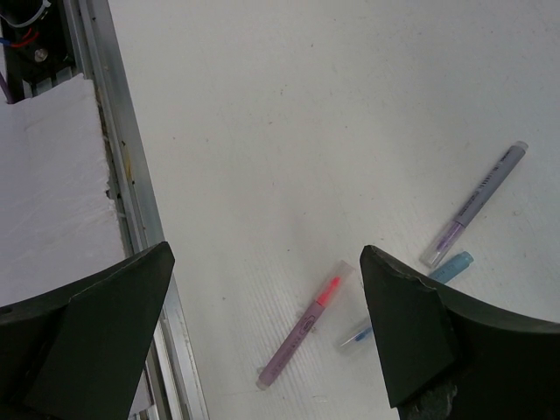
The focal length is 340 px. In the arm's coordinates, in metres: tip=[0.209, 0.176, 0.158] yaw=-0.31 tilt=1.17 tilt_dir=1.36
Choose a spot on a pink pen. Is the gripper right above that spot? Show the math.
Pink pen: at (343, 271)
Where the gripper would land: (310, 280)
Error right in the image ≈ 0.027 m
Error up in the image ≈ 0.008 m
Image right, in the arm's axes = (cos(yaw), sin(yaw)) = (cos(-0.31), sin(-0.31)) = (0.952, -0.305)
Image up, in the arm's axes = (-sin(yaw), cos(yaw)) = (0.305, 0.952)
Move = error right × image right + error up × image up = 0.027 × (0.952, -0.305) + 0.008 × (0.305, 0.952) = (0.028, -0.001) m
Target = tip + move = (0.209, 0.176) + (0.028, -0.001) = (0.237, 0.175) m
Length of the move = √(0.028² + (-0.001)²) = 0.028 m
Lined up (within 0.02 m)? 0.028 ≥ 0.02, so no
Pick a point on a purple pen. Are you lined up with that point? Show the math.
Purple pen: at (434, 254)
Where the gripper would land: (310, 280)
Error right in the image ≈ 0.097 m
Error up in the image ≈ 0.019 m
Image right, in the arm's axes = (cos(yaw), sin(yaw)) = (cos(-0.31), sin(-0.31)) = (0.952, -0.305)
Image up, in the arm's axes = (-sin(yaw), cos(yaw)) = (0.305, 0.952)
Move = error right × image right + error up × image up = 0.097 × (0.952, -0.305) + 0.019 × (0.305, 0.952) = (0.098, -0.011) m
Target = tip + move = (0.209, 0.176) + (0.098, -0.011) = (0.307, 0.165) m
Length of the move = √(0.098² + (-0.011)²) = 0.099 m
Lined up (within 0.02 m)? 0.099 ≥ 0.02, so no
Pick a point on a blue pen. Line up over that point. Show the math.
Blue pen: at (459, 262)
Where the gripper would land: (310, 280)
Error right in the image ≈ 0.113 m
Error up in the image ≈ 0.011 m
Image right, in the arm's axes = (cos(yaw), sin(yaw)) = (cos(-0.31), sin(-0.31)) = (0.952, -0.305)
Image up, in the arm's axes = (-sin(yaw), cos(yaw)) = (0.305, 0.952)
Move = error right × image right + error up × image up = 0.113 × (0.952, -0.305) + 0.011 × (0.305, 0.952) = (0.111, -0.024) m
Target = tip + move = (0.209, 0.176) + (0.111, -0.024) = (0.320, 0.152) m
Length of the move = √(0.111² + (-0.024)²) = 0.114 m
Lined up before the move (within 0.02 m)? 0.114 ≥ 0.02, so no
